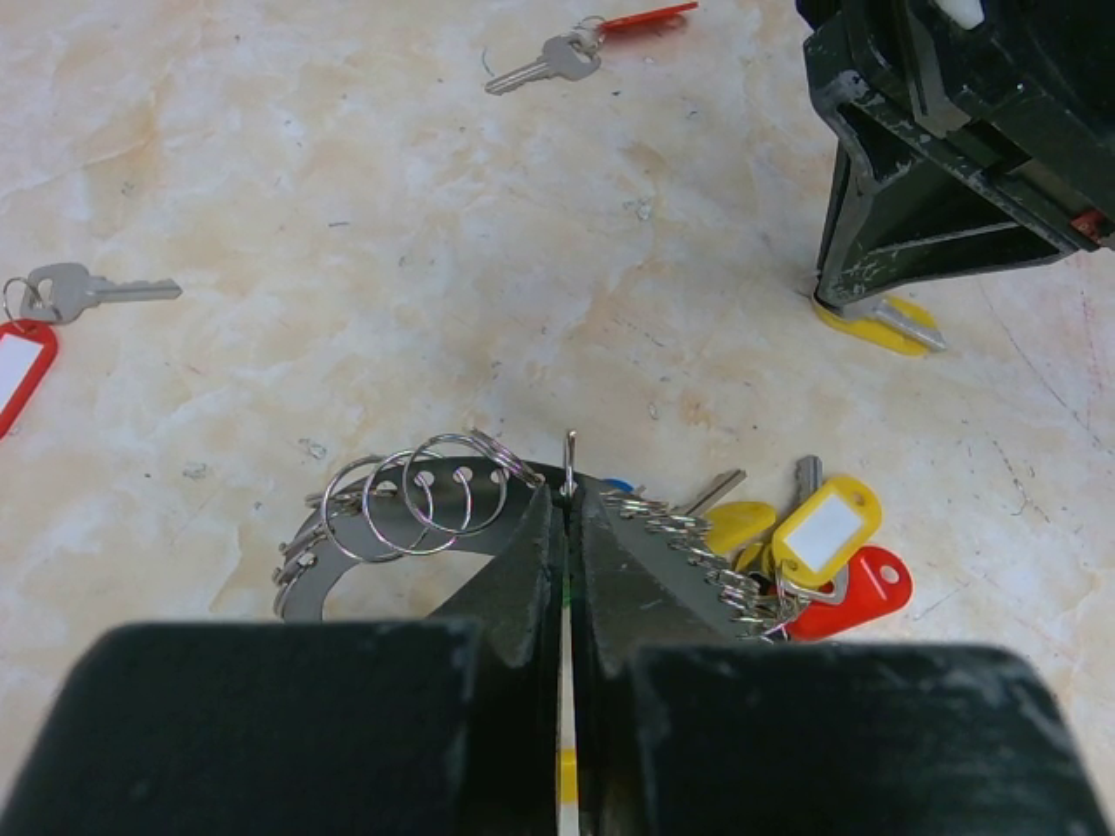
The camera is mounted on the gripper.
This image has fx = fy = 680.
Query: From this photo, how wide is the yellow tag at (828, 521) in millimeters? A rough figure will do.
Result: I'd estimate 22 mm.
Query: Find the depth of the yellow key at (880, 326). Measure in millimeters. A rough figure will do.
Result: Its depth is about 257 mm.
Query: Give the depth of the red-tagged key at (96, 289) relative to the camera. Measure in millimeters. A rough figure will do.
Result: 242 mm or so.
